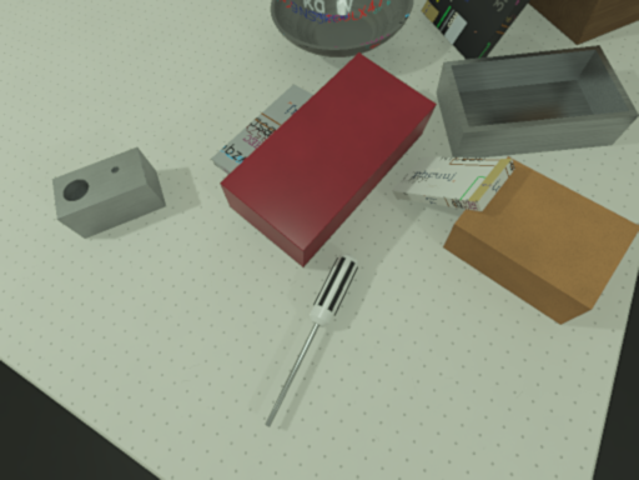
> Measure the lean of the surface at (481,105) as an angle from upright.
90 deg
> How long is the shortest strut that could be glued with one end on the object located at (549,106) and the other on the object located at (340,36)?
5.0 cm
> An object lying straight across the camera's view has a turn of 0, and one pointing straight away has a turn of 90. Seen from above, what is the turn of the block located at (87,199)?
23 deg
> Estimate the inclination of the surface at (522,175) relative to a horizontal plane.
0 deg
